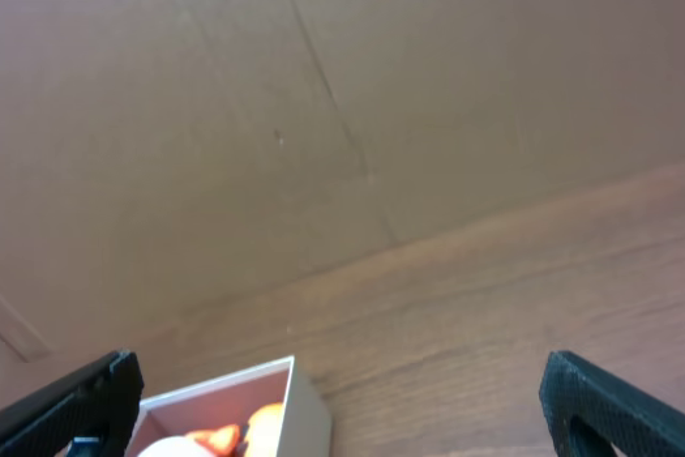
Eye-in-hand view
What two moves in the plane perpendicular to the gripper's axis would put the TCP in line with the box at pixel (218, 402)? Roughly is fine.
It's 13 cm to the left and 29 cm down in the gripper's frame.
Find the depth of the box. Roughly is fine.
Roughly 45 cm from the viewpoint.
